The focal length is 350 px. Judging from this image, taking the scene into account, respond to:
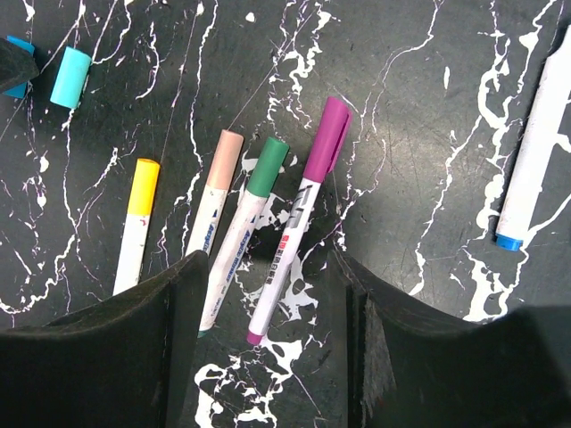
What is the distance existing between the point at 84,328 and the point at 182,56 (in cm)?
16.0

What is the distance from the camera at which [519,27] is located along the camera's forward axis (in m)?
0.163

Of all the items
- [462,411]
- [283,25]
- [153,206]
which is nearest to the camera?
[462,411]

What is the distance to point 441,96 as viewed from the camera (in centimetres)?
17.3

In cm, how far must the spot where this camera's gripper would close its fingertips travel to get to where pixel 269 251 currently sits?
5.0

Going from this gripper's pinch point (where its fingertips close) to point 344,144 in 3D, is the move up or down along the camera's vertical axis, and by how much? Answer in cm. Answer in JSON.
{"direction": "up", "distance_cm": 5.4}

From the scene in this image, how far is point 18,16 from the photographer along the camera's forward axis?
19.1cm

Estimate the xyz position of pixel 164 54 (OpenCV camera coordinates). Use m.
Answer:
(-0.065, -0.086, 0.185)

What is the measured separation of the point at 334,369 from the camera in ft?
0.683

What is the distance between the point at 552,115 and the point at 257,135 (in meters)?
0.142

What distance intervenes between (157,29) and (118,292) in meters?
0.148

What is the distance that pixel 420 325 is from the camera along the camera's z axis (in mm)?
69

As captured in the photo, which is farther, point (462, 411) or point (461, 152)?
point (461, 152)

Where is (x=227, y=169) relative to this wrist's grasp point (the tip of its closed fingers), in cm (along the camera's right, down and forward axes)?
(-2.3, -4.2, 3.5)

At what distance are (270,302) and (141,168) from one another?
101 millimetres

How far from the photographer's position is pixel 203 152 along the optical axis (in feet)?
0.632

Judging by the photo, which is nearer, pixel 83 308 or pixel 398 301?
pixel 398 301

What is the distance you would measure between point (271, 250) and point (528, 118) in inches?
5.75

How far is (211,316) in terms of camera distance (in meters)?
0.201

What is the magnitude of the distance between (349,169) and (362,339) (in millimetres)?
113

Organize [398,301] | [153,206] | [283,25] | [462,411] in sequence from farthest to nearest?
[153,206] > [283,25] > [398,301] > [462,411]

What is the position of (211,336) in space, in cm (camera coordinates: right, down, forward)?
(-4.5, 7.3, 21.4)

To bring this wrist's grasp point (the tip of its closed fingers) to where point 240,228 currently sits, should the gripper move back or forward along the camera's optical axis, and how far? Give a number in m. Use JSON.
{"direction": "forward", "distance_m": 0.039}

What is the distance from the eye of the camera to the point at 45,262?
218mm

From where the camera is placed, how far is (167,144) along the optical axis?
194 mm

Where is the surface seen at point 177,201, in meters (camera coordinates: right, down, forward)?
(-0.062, -0.009, 0.200)

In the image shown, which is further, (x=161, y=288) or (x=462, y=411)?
(x=161, y=288)
